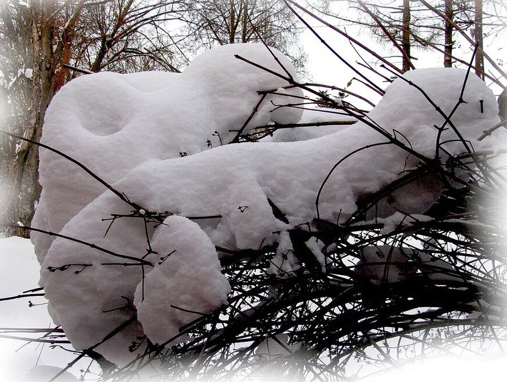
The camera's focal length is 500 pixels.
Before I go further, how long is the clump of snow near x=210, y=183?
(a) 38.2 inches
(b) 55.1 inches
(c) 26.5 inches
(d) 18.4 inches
b
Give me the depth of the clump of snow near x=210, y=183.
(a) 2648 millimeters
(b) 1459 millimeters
b
